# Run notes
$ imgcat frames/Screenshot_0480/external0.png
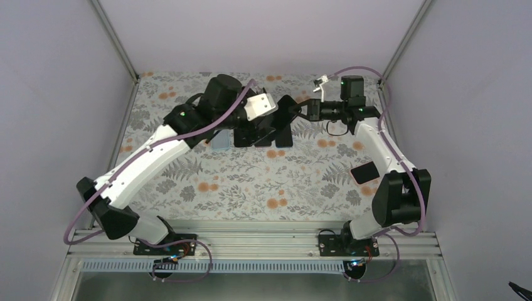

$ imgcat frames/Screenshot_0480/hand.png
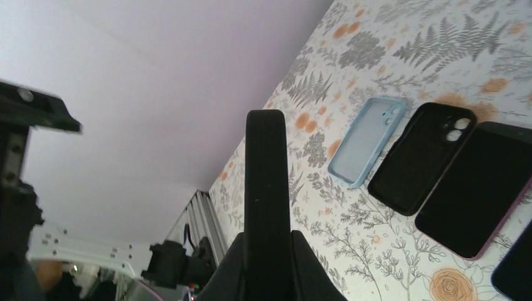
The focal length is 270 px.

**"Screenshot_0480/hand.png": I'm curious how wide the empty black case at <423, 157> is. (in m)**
Somewhere near 0.077 m.

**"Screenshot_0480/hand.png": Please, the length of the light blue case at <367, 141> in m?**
It's about 0.153 m long.

